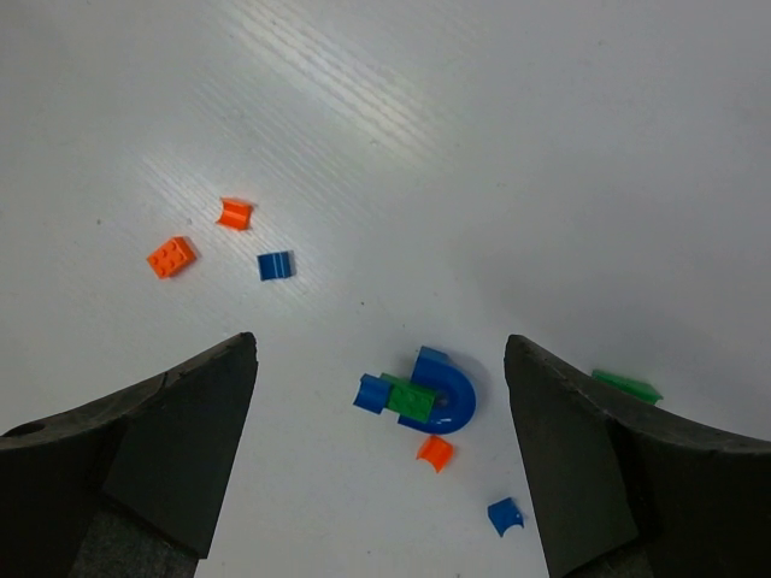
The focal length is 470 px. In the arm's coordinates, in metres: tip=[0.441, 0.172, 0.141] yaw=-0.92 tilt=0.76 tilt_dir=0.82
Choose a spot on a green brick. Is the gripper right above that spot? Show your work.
Green brick: pixel (413, 400)
Spot straight below the gripper: (423, 290)
Offset right in the picture ≈ -0.002 m
Offset up in the picture ≈ -0.055 m
Picture right, in the arm's axes = (cos(yaw), sin(yaw)) = (cos(-0.92), sin(-0.92)) = (0.606, -0.796)
Picture up, in the arm's axes = (-sin(yaw), cos(yaw)) = (0.796, 0.606)
Move = offset right × picture right + offset up × picture up = -0.002 × (0.606, -0.796) + (-0.055) × (0.796, 0.606) = (-0.045, -0.032) m
Target = tip + move = (0.441, 0.172) + (-0.045, -0.032) = (0.396, 0.140) m
Distance to move = √((-0.045)² + (-0.032)²) = 0.055 m
Lined up (within 0.02 m)? 0.055 ≥ 0.02, so no
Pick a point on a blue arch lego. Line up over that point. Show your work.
Blue arch lego: pixel (451, 393)
Spot straight below the gripper: (423, 290)
Offset right in the picture ≈ 0.017 m
Offset up in the picture ≈ -0.057 m
Picture right, in the arm's axes = (cos(yaw), sin(yaw)) = (cos(-0.92), sin(-0.92)) = (0.606, -0.796)
Picture up, in the arm's axes = (-sin(yaw), cos(yaw)) = (0.796, 0.606)
Move = offset right × picture right + offset up × picture up = 0.017 × (0.606, -0.796) + (-0.057) × (0.796, 0.606) = (-0.035, -0.048) m
Target = tip + move = (0.441, 0.172) + (-0.035, -0.048) = (0.406, 0.124) m
Distance to move = √((-0.035)² + (-0.048)²) = 0.059 m
Lined up already (within 0.02 m)? 0.059 ≥ 0.02, so no
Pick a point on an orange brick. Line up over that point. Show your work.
Orange brick: pixel (172, 257)
Spot straight below the gripper: (423, 290)
Offset right in the picture ≈ -0.152 m
Offset up in the picture ≈ 0.018 m
Picture right, in the arm's axes = (cos(yaw), sin(yaw)) = (cos(-0.92), sin(-0.92)) = (0.606, -0.796)
Picture up, in the arm's axes = (-sin(yaw), cos(yaw)) = (0.796, 0.606)
Move = offset right × picture right + offset up × picture up = -0.152 × (0.606, -0.796) + 0.018 × (0.796, 0.606) = (-0.078, 0.132) m
Target = tip + move = (0.441, 0.172) + (-0.078, 0.132) = (0.363, 0.304) m
Distance to move = √((-0.078)² + 0.132²) = 0.153 m
Lined up already (within 0.02 m)? 0.153 ≥ 0.02, so no
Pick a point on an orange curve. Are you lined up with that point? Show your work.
Orange curve: pixel (235, 213)
Spot straight below the gripper: (423, 290)
Offset right in the picture ≈ -0.111 m
Offset up in the picture ≈ 0.043 m
Picture right, in the arm's axes = (cos(yaw), sin(yaw)) = (cos(-0.92), sin(-0.92)) = (0.606, -0.796)
Picture up, in the arm's axes = (-sin(yaw), cos(yaw)) = (0.796, 0.606)
Move = offset right × picture right + offset up × picture up = -0.111 × (0.606, -0.796) + 0.043 × (0.796, 0.606) = (-0.033, 0.114) m
Target = tip + move = (0.441, 0.172) + (-0.033, 0.114) = (0.408, 0.286) m
Distance to move = √((-0.033)² + 0.114²) = 0.119 m
Lined up (within 0.02 m)? 0.119 ≥ 0.02, so no
